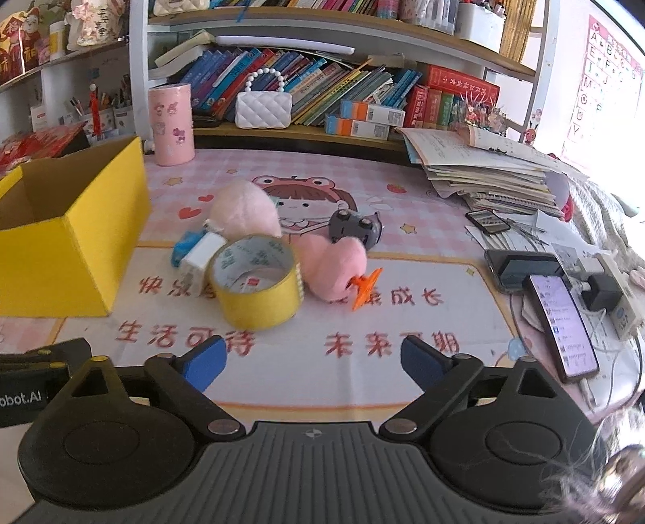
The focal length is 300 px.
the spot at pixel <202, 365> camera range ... 10 cm
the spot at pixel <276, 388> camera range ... 23 cm
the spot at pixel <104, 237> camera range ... 25 cm
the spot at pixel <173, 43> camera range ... 59 cm
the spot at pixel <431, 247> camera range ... 40 cm
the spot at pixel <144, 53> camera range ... 47 cm
